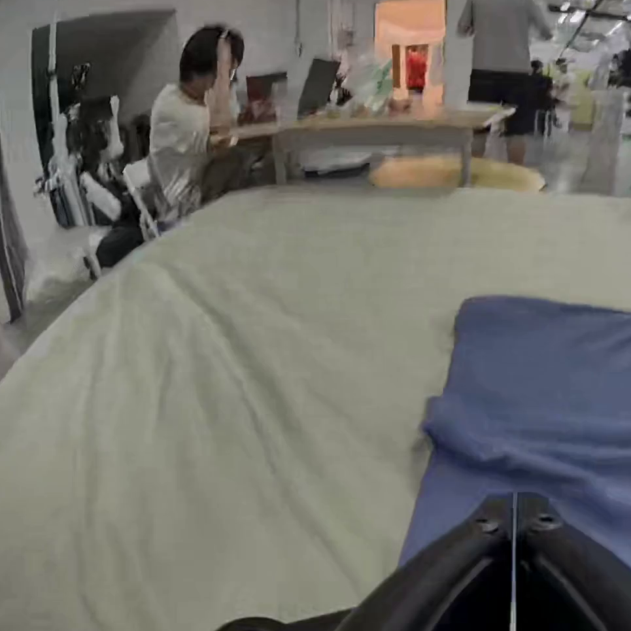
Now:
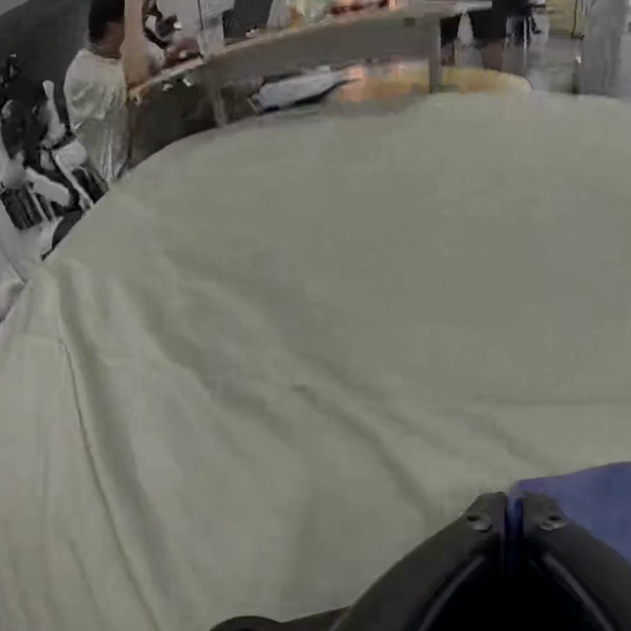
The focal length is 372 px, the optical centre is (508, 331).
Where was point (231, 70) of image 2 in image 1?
[299, 139]
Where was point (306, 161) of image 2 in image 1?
[375, 226]
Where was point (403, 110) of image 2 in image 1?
[443, 197]
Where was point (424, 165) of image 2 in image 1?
[461, 239]
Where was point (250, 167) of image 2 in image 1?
[330, 223]
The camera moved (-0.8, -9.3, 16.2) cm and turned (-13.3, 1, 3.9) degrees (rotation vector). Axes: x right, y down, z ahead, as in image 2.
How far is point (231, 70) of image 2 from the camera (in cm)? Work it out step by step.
In image 1: (299, 139)
Lens distortion: too large to triangulate
Depth by eye ≈ 60.2 cm
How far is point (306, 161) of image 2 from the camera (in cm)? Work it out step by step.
In image 1: (375, 226)
Lens distortion: too large to triangulate
Depth by eye ≈ 39.4 cm
